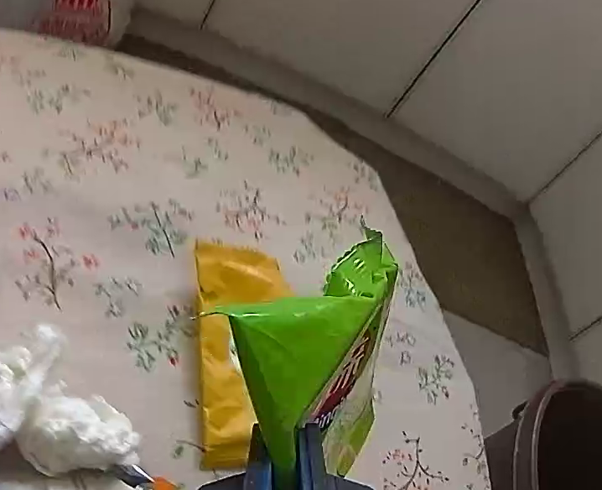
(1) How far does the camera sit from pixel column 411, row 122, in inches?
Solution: That's 41.2 inches.
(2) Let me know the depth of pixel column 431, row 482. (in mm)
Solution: I'd estimate 306 millimetres.
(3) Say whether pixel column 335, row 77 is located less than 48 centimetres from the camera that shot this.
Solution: No
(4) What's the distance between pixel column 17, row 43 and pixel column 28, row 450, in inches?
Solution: approx 14.4 inches
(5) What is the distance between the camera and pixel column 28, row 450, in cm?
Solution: Maybe 18.7 centimetres.
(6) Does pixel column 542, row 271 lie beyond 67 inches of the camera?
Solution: No
